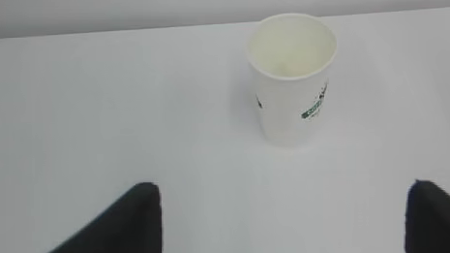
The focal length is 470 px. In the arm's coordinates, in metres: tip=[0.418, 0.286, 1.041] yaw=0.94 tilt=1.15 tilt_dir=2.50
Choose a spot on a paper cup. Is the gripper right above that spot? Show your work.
Paper cup: pixel (292, 47)
Spot straight below the gripper: below the image
Error right in the image ≈ 0.018 m
Error up in the image ≈ 0.306 m
Image right, in the arm's axes = (cos(yaw), sin(yaw)) = (cos(0.94), sin(0.94)) = (0.590, 0.808)
Image up, in the arm's axes = (-sin(yaw), cos(yaw)) = (-0.808, 0.590)
Move = error right × image right + error up × image up = 0.018 × (0.590, 0.808) + 0.306 × (-0.808, 0.590) = (-0.237, 0.195) m
New position = tip + move = (0.418, 0.286) + (-0.237, 0.195) = (0.181, 0.481) m
Length of the move = √((-0.237)² + 0.195²) = 0.307 m
Lined up (within 0.02 m)? 0.307 ≥ 0.02, so no
